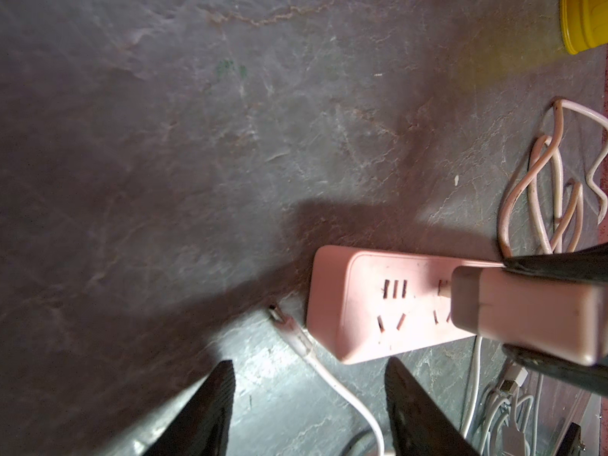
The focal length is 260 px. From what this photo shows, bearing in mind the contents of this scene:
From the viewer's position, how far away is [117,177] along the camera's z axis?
0.082 metres

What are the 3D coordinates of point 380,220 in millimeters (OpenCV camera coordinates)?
(44, -4, 147)

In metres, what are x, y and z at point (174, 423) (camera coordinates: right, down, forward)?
(-0.034, 0.048, 0.068)

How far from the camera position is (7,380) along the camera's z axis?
7.3 centimetres

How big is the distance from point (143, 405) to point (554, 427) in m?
0.563

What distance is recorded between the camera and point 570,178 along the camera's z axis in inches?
13.17

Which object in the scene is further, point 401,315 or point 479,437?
point 479,437

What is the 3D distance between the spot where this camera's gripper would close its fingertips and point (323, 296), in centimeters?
2.8

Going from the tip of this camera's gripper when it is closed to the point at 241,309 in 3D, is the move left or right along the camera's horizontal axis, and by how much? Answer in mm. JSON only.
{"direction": "left", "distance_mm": 28}

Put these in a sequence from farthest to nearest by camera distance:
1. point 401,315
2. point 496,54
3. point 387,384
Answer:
point 496,54 → point 401,315 → point 387,384

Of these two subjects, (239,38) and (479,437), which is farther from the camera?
(479,437)

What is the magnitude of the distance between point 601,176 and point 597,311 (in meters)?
0.626

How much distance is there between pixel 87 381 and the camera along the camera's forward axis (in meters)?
0.082

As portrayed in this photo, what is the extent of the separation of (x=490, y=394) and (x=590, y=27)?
37.3 cm

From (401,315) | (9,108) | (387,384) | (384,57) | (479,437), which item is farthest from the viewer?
(479,437)

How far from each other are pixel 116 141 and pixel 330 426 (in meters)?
0.156

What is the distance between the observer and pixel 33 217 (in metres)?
0.073

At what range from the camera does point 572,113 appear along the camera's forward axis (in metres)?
0.320

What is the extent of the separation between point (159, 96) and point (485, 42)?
238 millimetres

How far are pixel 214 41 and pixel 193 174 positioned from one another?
0.153 feet

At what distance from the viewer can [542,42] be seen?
9.92 inches

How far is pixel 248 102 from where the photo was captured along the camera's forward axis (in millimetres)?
102

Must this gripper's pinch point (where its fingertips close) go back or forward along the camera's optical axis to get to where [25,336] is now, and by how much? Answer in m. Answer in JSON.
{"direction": "back", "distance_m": 0.021}

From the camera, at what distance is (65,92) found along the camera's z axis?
7.5 cm

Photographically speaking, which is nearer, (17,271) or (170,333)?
(17,271)

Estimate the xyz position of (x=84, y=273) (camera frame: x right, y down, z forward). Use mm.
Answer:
(-67, 13, 80)

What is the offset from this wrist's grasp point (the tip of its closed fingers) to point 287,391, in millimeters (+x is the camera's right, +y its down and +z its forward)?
(-10, 23, 27)
